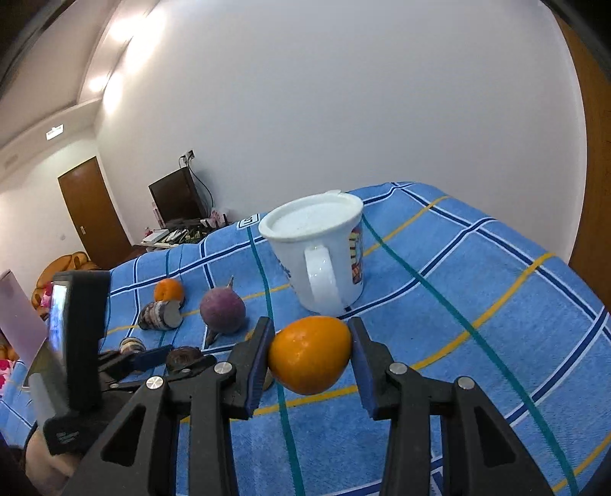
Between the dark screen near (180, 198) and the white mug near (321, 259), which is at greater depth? the dark screen
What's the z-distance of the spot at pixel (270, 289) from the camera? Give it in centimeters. 29.5 cm
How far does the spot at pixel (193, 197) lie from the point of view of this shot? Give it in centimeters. 159.5 cm
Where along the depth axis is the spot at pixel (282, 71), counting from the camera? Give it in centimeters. 90.3 cm
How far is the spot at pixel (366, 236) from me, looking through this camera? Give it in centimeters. 30.1 cm
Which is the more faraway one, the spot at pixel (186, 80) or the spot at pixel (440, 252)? the spot at pixel (186, 80)
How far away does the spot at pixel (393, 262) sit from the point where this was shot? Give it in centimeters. 24.8 cm
